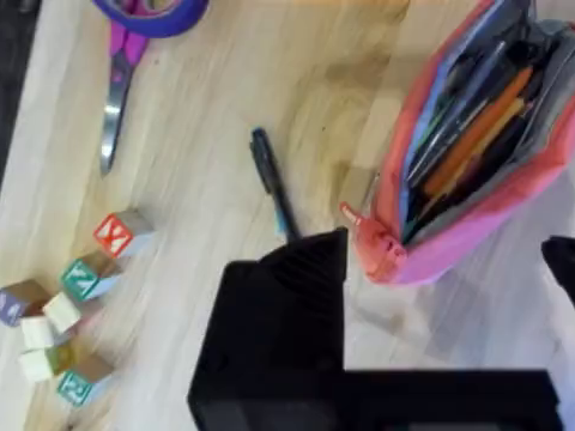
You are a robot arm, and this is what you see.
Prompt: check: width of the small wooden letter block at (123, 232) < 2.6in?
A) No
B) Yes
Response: B

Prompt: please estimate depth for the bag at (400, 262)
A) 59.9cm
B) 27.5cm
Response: B

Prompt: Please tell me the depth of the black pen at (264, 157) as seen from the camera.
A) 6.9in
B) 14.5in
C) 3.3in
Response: B

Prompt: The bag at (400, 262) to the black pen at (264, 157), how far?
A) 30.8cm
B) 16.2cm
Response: B

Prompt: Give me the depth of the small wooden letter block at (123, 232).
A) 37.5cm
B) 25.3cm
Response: A

